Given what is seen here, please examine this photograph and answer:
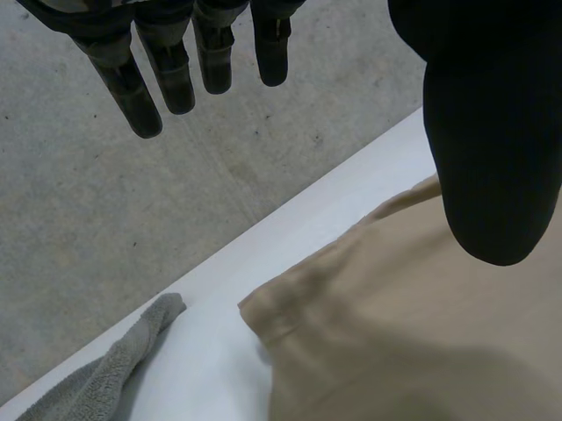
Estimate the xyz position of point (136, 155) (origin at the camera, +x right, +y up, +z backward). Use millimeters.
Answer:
(-257, 102, -607)

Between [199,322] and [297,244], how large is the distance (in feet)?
0.53

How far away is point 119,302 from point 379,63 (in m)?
0.74

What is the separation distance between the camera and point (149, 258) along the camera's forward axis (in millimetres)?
629

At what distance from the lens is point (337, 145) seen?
0.76 metres

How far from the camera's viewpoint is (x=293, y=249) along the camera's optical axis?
1.539 feet

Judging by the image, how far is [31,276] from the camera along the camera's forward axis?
1.839 ft

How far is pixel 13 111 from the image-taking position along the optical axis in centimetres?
53.4

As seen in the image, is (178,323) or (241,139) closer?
(178,323)

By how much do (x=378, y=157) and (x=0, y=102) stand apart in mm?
630

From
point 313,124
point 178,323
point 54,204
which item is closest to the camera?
point 178,323

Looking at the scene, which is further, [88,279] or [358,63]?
[358,63]

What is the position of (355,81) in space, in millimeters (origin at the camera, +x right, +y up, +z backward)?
(163, 295, -764)

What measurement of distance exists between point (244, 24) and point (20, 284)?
0.60 meters

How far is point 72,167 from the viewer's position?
57.1 centimetres

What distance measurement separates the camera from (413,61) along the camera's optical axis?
82.0cm

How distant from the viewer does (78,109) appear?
567 millimetres

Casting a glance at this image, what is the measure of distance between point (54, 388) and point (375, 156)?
0.62 metres

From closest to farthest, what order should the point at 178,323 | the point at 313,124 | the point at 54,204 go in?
the point at 178,323 < the point at 54,204 < the point at 313,124

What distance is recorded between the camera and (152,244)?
2.065 feet

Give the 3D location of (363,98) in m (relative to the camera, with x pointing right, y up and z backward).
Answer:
(0.185, 0.260, -0.777)

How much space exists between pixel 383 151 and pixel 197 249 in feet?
1.33
